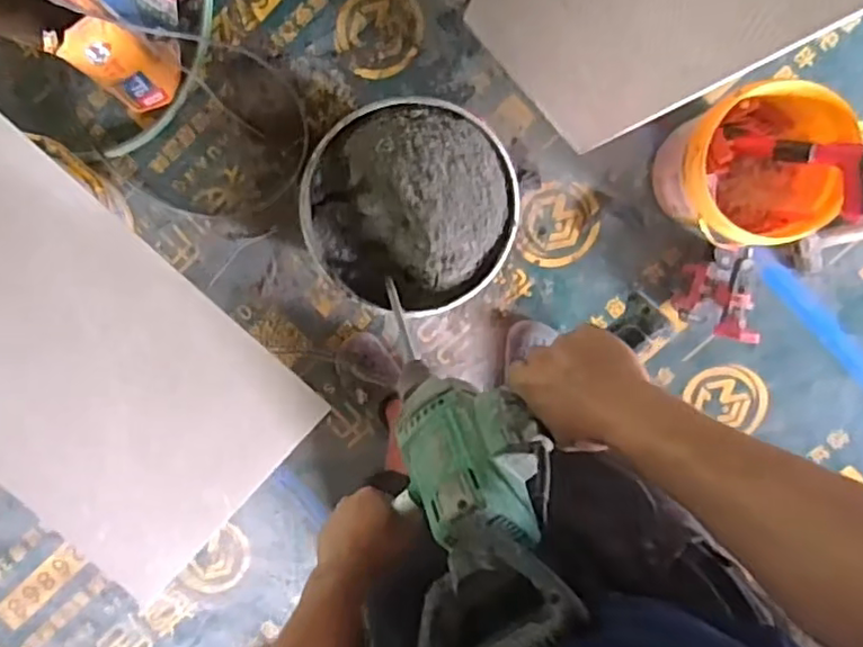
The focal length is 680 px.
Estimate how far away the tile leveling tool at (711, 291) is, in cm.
119.0
